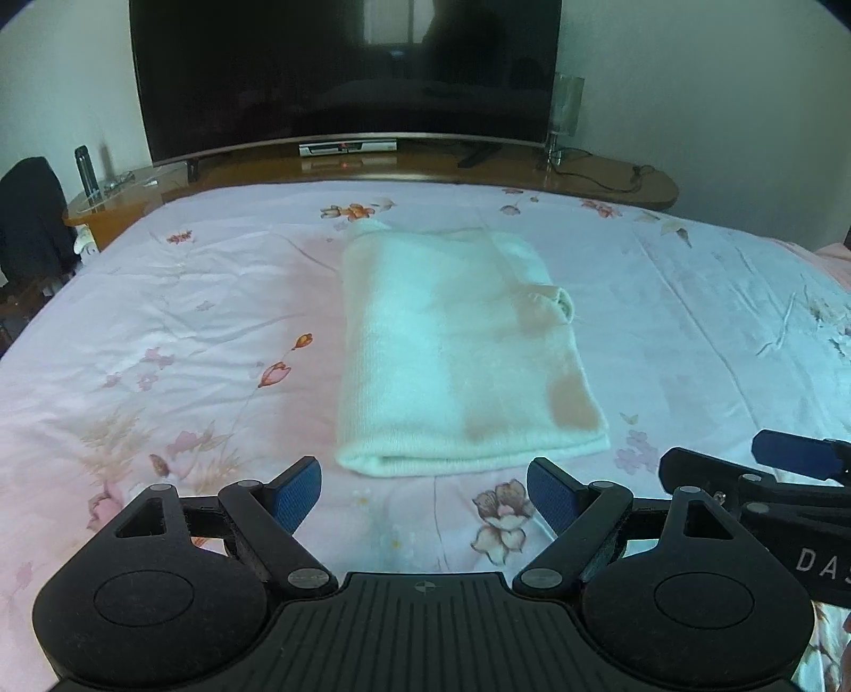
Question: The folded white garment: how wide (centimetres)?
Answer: Around 17 cm.

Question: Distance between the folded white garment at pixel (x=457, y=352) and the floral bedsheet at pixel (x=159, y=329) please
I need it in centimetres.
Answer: Around 29 cm.

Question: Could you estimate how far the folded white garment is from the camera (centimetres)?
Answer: Around 29 cm.

